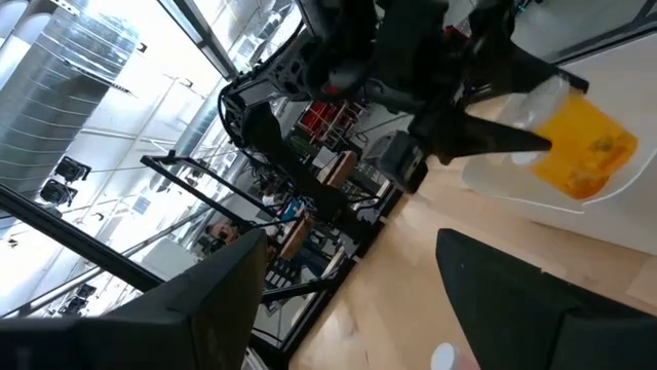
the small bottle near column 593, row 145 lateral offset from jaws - Right: 174 millimeters
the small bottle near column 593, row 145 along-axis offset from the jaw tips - 128 millimeters
